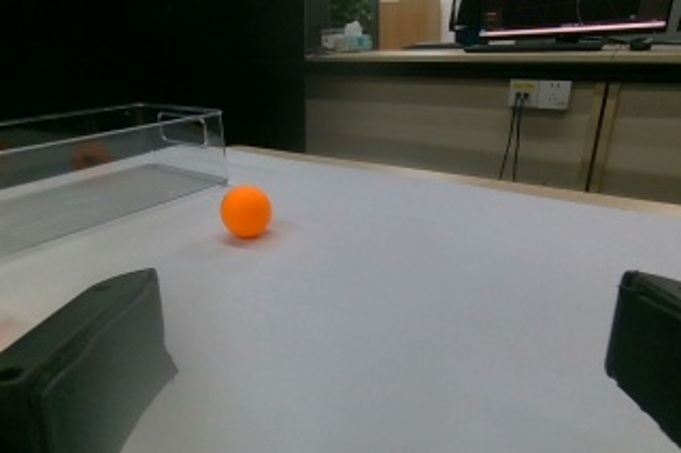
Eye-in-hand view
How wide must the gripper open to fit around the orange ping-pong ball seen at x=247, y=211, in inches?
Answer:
1.4
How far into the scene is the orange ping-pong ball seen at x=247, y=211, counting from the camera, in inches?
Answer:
13.7
